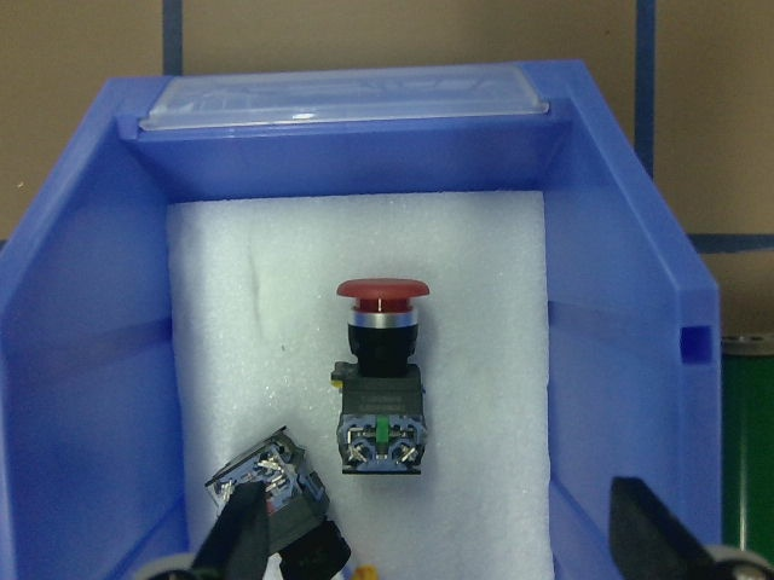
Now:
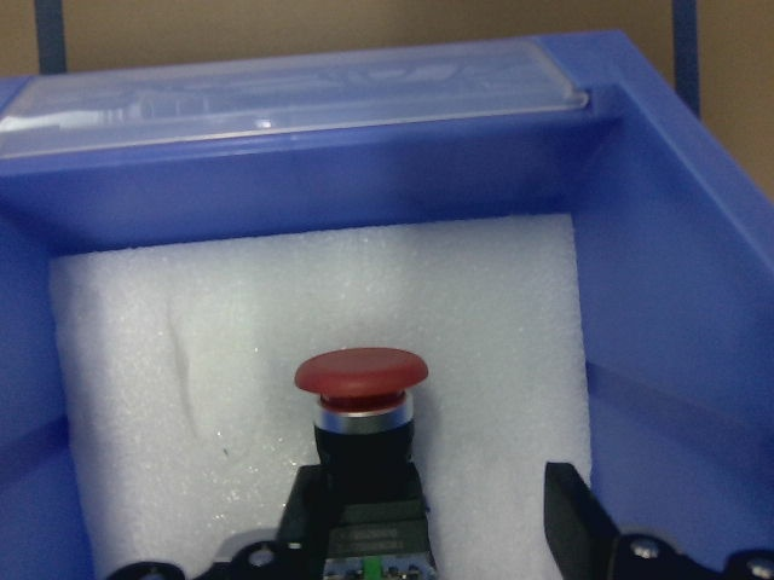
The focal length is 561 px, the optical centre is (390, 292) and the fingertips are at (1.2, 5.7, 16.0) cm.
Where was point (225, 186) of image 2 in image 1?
[298, 157]
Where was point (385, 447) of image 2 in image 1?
[396, 339]
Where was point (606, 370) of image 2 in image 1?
[562, 305]
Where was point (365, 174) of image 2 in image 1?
[394, 154]
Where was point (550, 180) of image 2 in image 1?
[526, 166]
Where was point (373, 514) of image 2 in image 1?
[385, 385]
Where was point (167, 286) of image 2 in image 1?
[249, 228]
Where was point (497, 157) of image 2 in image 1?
[485, 146]
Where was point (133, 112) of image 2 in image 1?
[241, 104]
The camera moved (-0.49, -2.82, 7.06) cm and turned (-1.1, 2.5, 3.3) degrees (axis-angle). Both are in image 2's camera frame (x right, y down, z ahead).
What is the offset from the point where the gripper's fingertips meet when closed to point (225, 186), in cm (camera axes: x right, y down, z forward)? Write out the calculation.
In image 1: (298, 157)
Lens distortion: small
Corrected for the turn = (298, 157) rotated by (1.1, -2.5, -3.3) degrees = (264, 151)
Shift in x = 264 - 225 = 39 px
Pixels from centre = 264 - 390 = -126 px
Depth = (focal length · move right - pixels from centre · move ahead) / shift = (561 · (-0.49) - (-126) · 7.06) / 39 = (-274.89 - (-889.56)) / 39 = 614.67 / 39 = 15.8 cm
Right of the camera = (x - centre x) · depth / focal length = (225 - 390) · 15.8 / 561 = -4.6 cm
Down from the camera = (y - centre y) · depth / focal length = (186 - 292) · 15.8 / 561 = -3.0 cm
From the fingertips = (right, down, depth) - fingertips = (-4.6, -3.0, 15.8) - (1.2, 5.7, 16.0) = (-5.8, -8.7, -0.2) cm
If I closed now, would that point be between the fingertips? no
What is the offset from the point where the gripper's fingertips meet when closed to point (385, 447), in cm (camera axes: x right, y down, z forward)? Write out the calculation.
In image 1: (396, 339)
Lens distortion: small
Corrected for the turn = (396, 339) rotated by (1.1, -2.5, -3.3) degrees = (374, 328)
Shift in y = 328 - 447 = -119 px
Pixels from centre = 328 - 292 = 36 px
Depth = (focal length · move down - pixels from centre · move ahead) / shift = (561 · (-2.82) - 36 · 7.06) / (-119) = (-1582.02 - 254.16) / (-119) = -1836.18 / (-119) = 15.4 cm
Right of the camera = (x - centre x) · depth / focal length = (385 - 390) · 15.4 / 561 = -0.1 cm
Down from the camera = (y - centre y) · depth / focal length = (447 - 292) · 15.4 / 561 = 4.3 cm
From the fingertips = (right, down, depth) - fingertips = (-0.1, 4.3, 15.4) - (1.2, 5.7, 16.0) = (-1.3, -1.4, -0.6) cm
If I closed now, would that point be between the fingertips? maybe
